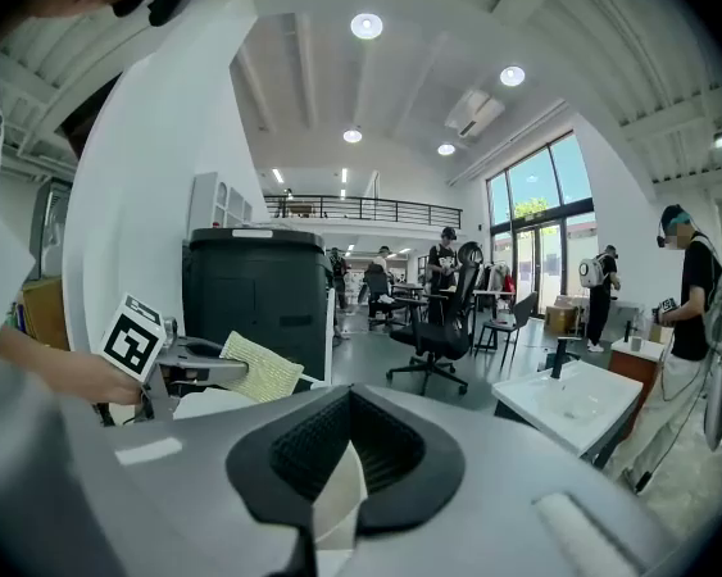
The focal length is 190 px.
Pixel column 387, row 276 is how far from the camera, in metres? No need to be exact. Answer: approximately 3.37 metres
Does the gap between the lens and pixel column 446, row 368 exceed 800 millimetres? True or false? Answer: true
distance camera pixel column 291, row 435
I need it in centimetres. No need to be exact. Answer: approximately 6 centimetres
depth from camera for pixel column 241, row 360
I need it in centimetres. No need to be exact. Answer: approximately 24 centimetres
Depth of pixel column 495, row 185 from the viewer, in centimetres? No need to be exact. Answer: approximately 478 centimetres
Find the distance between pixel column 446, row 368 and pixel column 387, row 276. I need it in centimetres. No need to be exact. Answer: approximately 197 centimetres
